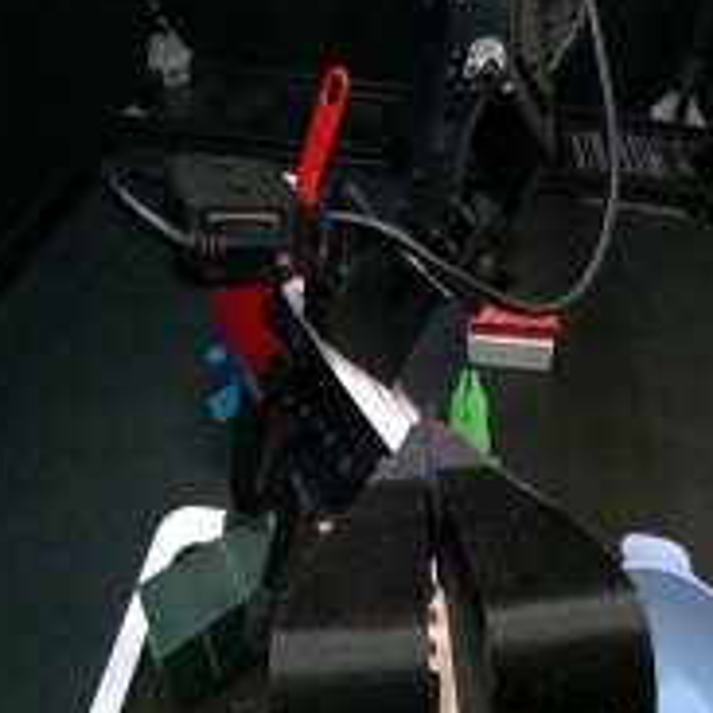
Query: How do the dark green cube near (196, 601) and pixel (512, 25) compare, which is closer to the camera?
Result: Pixel (512, 25)
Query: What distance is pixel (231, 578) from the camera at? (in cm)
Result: Approximately 35.0 cm
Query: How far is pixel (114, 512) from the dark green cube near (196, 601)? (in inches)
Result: Approximately 5.1 in
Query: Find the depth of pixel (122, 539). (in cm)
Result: Approximately 43.1 cm
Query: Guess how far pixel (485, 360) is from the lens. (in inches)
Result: Approximately 21.4 in
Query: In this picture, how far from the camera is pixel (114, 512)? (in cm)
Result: Approximately 44.5 cm
